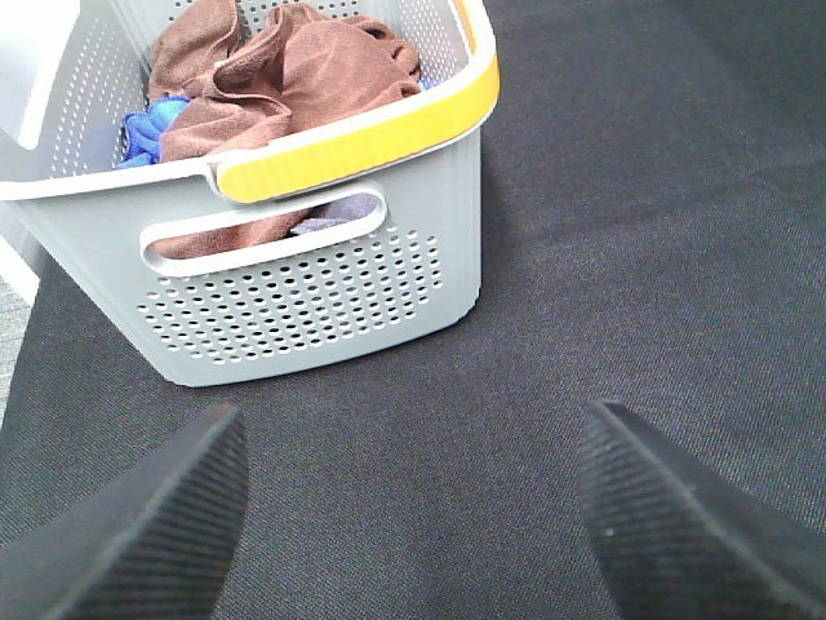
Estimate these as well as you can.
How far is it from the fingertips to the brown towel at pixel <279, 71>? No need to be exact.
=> around 41 centimeters
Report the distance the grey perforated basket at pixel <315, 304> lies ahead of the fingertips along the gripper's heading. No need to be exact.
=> around 24 centimeters
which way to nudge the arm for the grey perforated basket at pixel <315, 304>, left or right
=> left
